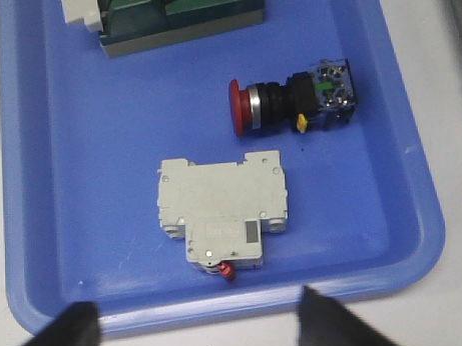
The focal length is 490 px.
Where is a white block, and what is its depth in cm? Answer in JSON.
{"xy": [223, 210], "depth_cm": 28.9}
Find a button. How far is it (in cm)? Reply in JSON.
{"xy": [289, 100], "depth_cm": 31.2}
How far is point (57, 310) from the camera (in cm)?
30.6
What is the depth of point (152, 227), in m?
0.33
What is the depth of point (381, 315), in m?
0.30
